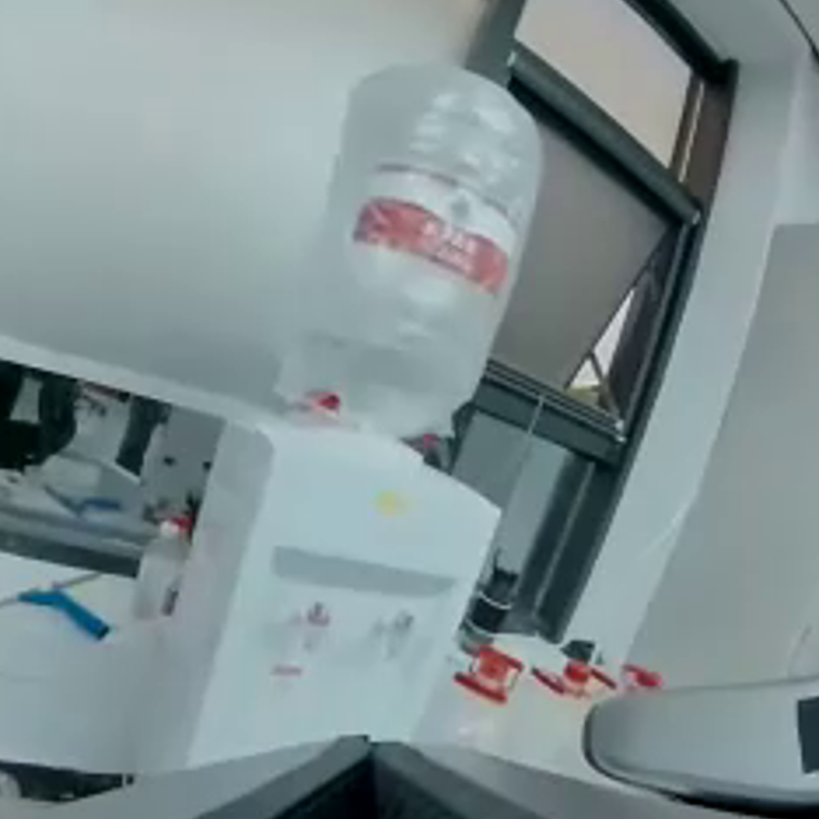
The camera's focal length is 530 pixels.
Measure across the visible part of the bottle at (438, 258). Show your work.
Real size ≈ 23.5 cm
Edge pixels: (323, 226), (512, 279)
Apparent size = √((512 − 323)² + (279 − 226)²) = 196 px
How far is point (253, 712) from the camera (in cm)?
60.5
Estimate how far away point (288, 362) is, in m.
0.607
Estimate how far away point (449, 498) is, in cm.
60.4
